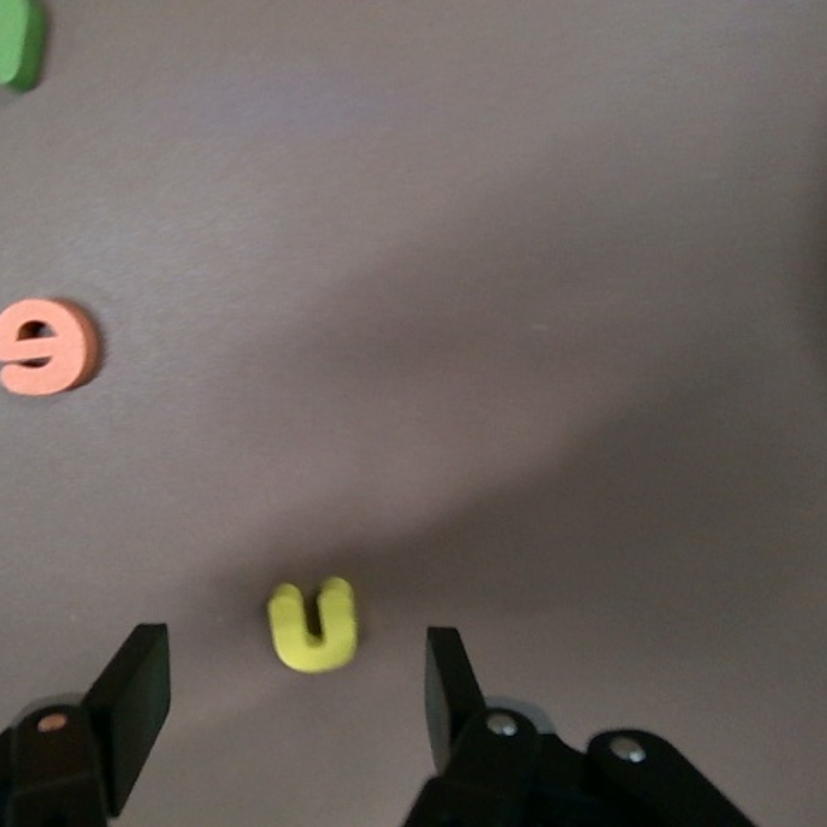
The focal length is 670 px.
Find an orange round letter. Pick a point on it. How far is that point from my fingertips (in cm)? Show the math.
Where the fingertips would meet: at (301, 658), depth ~ 16.4 cm
Orange round letter: at (45, 343), depth ~ 17.9 cm
Forward = object depth - fingertip depth = 17.9 - 16.4 = 1.5 cm
Right of the fingertips ~ -7.0 cm
Down from the fingertips ~ -7.9 cm
Total distance = sqrt(forward**2 + right**2 + down**2) = sqrt(1.5**2 + (-7.0)**2 + (-7.9)**2) = 10.7 cm
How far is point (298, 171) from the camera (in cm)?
17.7
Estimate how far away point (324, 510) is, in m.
0.191
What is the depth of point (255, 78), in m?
0.173
